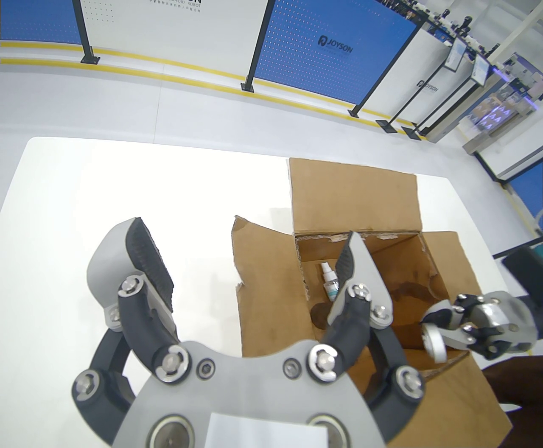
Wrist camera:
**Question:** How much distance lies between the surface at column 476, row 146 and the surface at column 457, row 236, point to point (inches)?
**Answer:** Somewhere around 184.9 inches.

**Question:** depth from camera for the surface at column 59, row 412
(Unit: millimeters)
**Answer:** That's 245 millimeters.

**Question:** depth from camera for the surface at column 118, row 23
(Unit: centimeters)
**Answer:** The depth is 152.3 centimeters.

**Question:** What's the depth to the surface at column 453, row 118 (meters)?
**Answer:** Depth: 2.797 meters.

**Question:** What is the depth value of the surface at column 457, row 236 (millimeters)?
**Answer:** 436 millimeters.

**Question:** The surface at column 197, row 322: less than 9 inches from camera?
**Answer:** No

